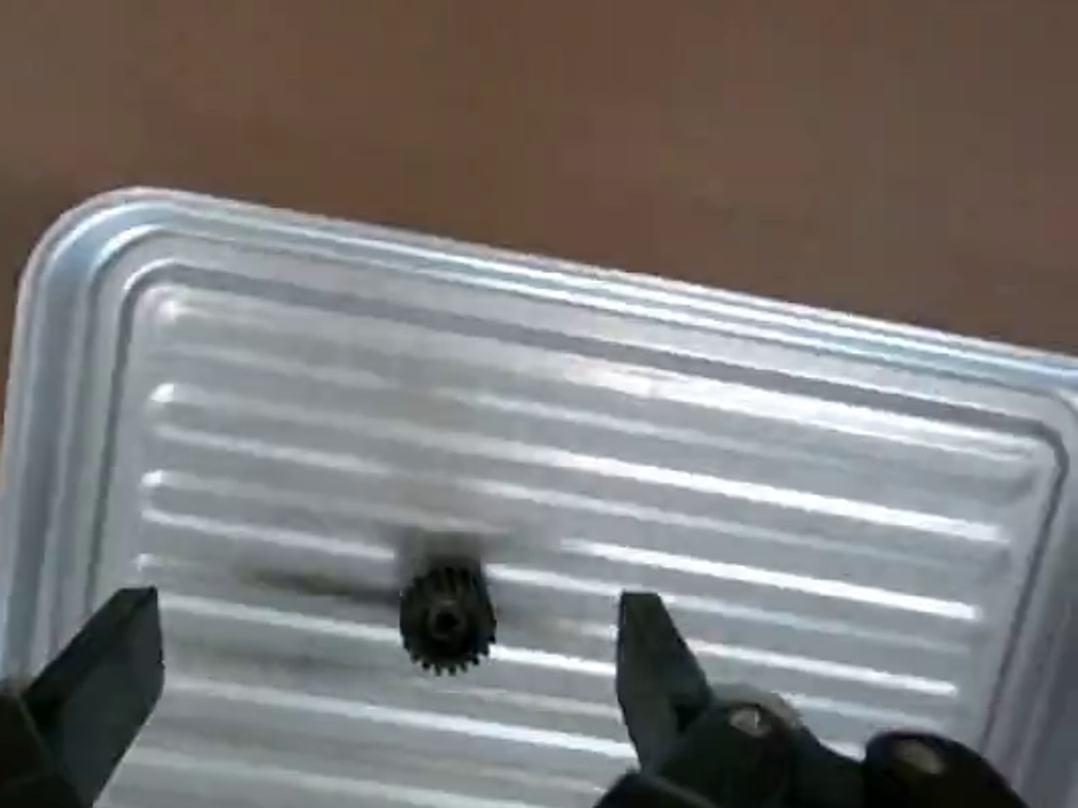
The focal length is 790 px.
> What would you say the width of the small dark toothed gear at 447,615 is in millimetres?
21 millimeters.
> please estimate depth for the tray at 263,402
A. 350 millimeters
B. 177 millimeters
B. 177 millimeters
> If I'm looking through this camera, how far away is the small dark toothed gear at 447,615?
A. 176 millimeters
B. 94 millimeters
A. 176 millimeters
